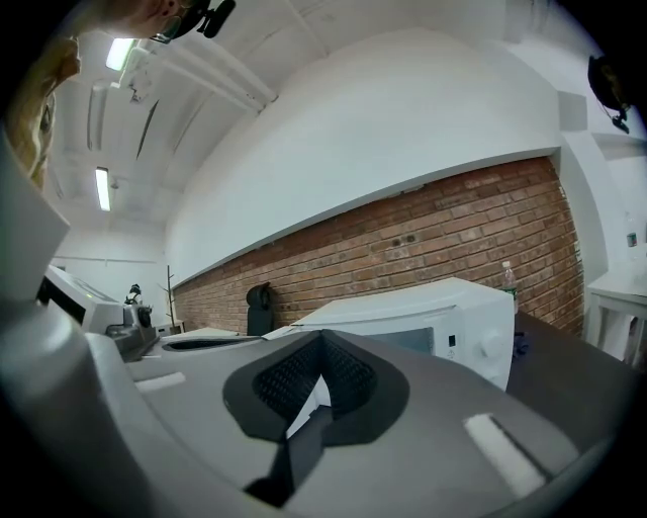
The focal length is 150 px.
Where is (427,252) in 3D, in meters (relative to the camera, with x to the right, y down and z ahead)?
(0.487, -0.023, 0.638)

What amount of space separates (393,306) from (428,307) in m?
0.08

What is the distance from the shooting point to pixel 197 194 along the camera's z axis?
173.3 centimetres

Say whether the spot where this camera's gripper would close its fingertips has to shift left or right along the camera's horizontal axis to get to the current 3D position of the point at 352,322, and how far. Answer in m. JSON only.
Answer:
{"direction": "right", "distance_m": 0.065}

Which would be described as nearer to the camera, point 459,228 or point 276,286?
point 459,228

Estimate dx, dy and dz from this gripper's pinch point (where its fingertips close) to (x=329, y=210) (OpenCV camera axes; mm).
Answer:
(35, -289, 649)

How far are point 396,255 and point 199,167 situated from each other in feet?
9.93

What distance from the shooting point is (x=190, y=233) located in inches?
69.22

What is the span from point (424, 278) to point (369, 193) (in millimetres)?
471

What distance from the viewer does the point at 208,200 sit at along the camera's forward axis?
148.0 centimetres

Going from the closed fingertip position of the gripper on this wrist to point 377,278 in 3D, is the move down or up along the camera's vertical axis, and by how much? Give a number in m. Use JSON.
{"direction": "down", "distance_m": 0.056}

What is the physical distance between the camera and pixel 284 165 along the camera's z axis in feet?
2.98

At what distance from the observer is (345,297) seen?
2.689 feet

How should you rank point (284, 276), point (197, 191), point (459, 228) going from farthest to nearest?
point (197, 191)
point (284, 276)
point (459, 228)

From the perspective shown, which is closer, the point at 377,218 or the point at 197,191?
the point at 377,218

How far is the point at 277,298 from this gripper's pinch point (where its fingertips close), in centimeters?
103.8

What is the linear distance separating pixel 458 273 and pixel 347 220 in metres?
0.62

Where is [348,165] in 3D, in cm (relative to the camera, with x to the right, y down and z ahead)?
(12.5, -46.5, 70.0)

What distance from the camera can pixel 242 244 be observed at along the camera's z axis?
1.08m

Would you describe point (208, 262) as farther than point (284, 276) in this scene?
Yes

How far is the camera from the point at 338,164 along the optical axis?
727 mm

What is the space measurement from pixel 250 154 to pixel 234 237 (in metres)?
0.76

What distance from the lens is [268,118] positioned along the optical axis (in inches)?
42.14

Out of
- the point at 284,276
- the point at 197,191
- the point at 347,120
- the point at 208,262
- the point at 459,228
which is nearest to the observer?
the point at 459,228

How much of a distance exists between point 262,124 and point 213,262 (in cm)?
139.7

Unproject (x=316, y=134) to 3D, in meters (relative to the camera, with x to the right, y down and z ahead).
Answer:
(-0.042, -0.771, 0.803)

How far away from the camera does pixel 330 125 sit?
76.1cm
